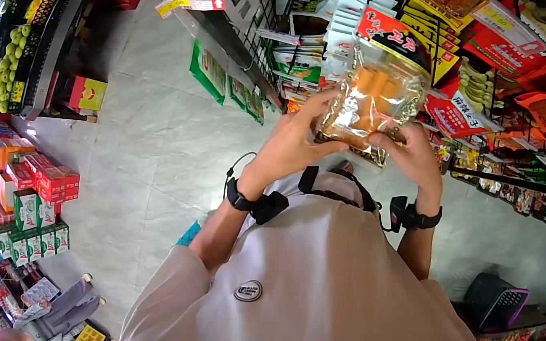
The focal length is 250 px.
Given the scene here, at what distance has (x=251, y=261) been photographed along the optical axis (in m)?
0.323

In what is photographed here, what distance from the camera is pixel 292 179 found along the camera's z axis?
1.879ft

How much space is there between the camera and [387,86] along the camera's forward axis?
0.317 meters

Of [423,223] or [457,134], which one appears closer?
[423,223]

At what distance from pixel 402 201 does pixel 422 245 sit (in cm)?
9.8

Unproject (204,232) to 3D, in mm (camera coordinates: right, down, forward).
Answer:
(-122, 112, 426)

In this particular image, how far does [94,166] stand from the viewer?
6.167 ft

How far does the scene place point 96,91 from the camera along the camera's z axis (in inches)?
68.32

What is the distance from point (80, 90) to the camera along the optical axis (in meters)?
1.528

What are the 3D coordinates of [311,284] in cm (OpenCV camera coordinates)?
(4.3, 12.8, 25.4)

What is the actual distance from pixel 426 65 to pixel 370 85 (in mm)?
101

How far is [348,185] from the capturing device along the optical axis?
1.772 feet

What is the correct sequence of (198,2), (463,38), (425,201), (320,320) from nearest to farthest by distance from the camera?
(320,320) → (198,2) → (425,201) → (463,38)

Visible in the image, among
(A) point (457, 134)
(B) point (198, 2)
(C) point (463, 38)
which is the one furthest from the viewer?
(A) point (457, 134)

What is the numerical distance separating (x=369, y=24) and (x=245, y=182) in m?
0.303

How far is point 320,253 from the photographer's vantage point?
0.305 meters

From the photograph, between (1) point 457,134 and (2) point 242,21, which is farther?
(1) point 457,134

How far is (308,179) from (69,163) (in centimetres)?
253.6

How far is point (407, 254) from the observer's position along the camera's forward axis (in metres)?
0.397

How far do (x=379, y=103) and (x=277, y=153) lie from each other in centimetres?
16.6

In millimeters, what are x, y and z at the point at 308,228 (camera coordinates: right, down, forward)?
(54, 89, 375)

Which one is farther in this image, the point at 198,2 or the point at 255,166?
the point at 255,166

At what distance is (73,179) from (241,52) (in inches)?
93.77
